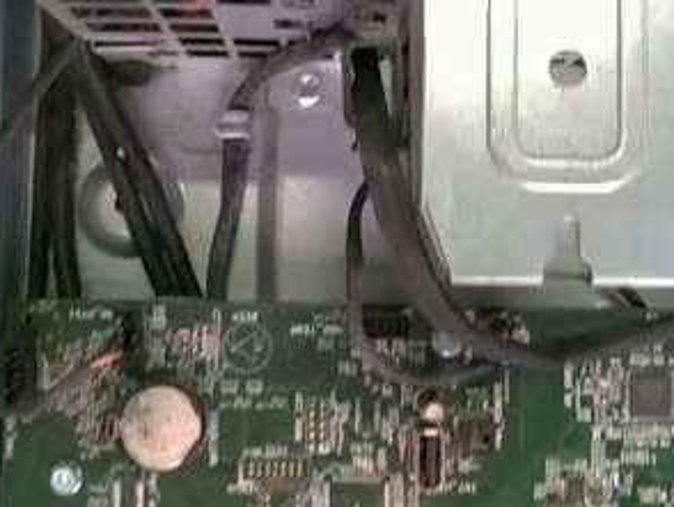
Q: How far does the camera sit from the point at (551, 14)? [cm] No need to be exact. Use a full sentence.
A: In this image, the depth of the point at (551, 14) is roughly 15 cm.
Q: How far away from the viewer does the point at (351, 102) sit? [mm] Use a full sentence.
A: Measured from the camera, the point at (351, 102) is 170 mm away.
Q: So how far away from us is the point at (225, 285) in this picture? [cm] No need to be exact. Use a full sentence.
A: Measured from the camera, the point at (225, 285) is 24 cm away.
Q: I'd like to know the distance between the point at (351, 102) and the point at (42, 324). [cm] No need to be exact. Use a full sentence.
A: The point at (351, 102) and the point at (42, 324) are 11 cm apart.
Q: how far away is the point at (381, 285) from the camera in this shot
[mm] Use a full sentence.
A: The depth of the point at (381, 285) is 242 mm.
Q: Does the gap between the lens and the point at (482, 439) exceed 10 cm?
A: yes
